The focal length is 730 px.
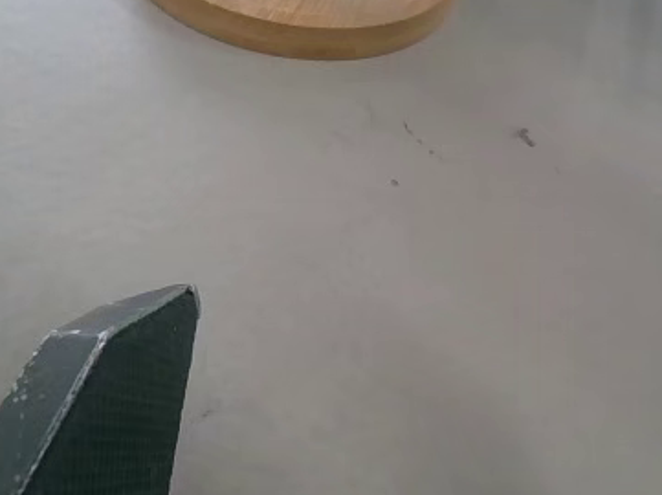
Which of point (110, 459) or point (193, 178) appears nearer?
point (110, 459)

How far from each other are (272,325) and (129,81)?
0.289 feet

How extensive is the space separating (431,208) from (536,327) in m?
0.04

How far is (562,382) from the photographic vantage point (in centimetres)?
15.0

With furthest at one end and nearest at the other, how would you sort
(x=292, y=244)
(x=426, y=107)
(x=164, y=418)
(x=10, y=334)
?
1. (x=426, y=107)
2. (x=292, y=244)
3. (x=10, y=334)
4. (x=164, y=418)

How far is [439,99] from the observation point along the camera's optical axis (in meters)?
0.22

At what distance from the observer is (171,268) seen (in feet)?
0.52

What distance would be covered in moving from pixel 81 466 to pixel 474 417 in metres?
0.09

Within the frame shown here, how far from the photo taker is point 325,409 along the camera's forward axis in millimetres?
139

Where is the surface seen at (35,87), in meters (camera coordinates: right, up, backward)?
(-0.075, 0.041, -0.190)

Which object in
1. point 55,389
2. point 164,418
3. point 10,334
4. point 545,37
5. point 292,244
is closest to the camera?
point 55,389

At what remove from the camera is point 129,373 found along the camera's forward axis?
3.13 inches

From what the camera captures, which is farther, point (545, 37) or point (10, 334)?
point (545, 37)

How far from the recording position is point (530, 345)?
0.516 ft

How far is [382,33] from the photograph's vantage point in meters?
0.22

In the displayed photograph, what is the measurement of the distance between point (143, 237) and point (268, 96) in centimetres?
6.4

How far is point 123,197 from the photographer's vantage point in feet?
0.56

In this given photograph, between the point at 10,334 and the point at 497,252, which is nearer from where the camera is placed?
the point at 10,334

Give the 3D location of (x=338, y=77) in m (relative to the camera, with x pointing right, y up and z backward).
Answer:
(0.002, 0.050, -0.217)

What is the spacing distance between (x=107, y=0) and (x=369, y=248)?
4.65 inches

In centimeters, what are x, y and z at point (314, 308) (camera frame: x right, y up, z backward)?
(-0.3, -1.3, -15.6)

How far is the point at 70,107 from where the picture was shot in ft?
0.62
